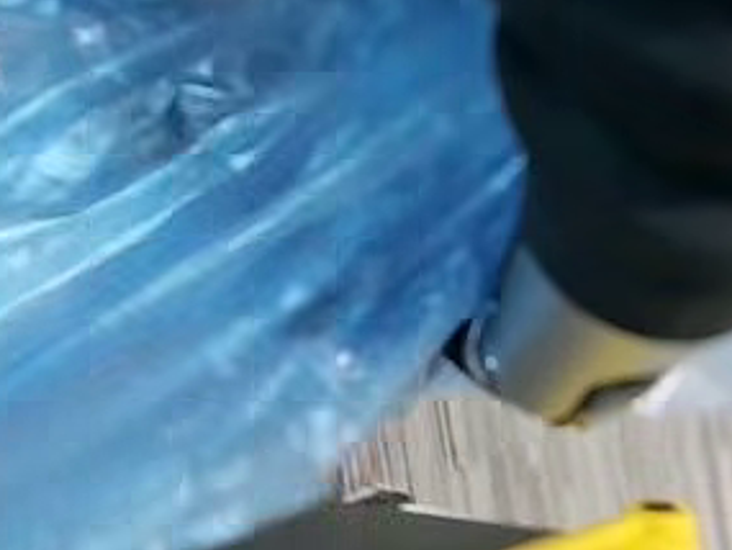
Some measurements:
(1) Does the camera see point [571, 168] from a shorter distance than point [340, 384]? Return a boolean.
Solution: True
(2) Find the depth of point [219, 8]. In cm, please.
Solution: Close to 12.4 centimetres.
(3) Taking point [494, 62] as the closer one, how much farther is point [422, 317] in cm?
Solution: 4.2 centimetres.
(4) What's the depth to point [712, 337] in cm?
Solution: Looks like 7.1 centimetres.
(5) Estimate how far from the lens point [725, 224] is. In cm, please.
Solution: Point [725, 224] sits about 5.8 centimetres away.
